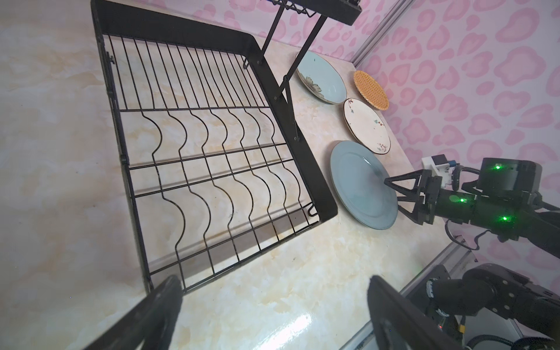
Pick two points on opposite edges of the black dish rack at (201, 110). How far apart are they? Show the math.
Real size ≈ 42.2 cm
Opposite edges: (209, 24), (223, 273)
Size in the image = √((223 - 209)² + (273 - 24)²) = 249 px
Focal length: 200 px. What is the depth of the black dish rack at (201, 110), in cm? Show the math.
Depth = focal length · real size / size in the image = 200 · 42.2 / 249 = 33.9 cm
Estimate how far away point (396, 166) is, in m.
0.63
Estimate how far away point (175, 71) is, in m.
0.38
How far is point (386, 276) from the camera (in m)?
0.41
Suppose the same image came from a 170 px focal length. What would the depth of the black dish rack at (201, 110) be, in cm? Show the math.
Depth = focal length · real size / size in the image = 170 · 42.2 / 249 = 28.8 cm
